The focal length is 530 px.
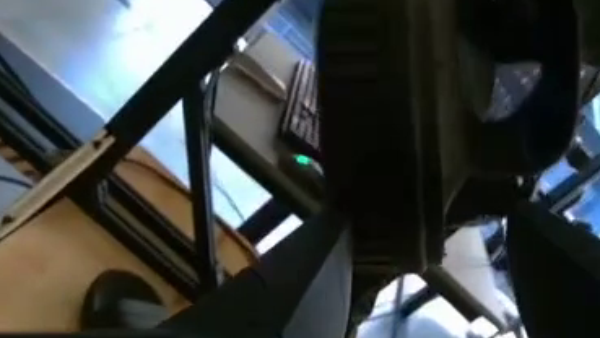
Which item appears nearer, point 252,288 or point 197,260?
point 252,288

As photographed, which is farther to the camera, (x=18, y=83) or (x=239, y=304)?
(x=18, y=83)

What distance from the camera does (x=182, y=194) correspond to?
0.88 meters

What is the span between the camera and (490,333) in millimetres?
3790

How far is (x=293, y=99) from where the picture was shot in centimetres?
125.7

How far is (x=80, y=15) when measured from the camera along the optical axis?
3004 mm

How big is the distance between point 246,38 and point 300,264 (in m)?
0.57

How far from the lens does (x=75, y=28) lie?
113.63 inches

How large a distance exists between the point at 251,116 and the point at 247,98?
5.9cm

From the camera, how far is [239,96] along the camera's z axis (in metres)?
1.12

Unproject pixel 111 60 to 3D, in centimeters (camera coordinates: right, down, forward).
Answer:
(-96.5, -57.0, 291.8)

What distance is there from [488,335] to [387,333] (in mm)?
1278

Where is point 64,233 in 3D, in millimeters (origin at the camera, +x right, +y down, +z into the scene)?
(-274, 74, 685)

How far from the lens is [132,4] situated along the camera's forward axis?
351.2 centimetres

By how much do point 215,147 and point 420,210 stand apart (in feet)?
3.02

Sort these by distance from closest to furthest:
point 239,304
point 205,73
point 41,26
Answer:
point 239,304 → point 205,73 → point 41,26

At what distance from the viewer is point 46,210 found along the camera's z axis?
2.265ft
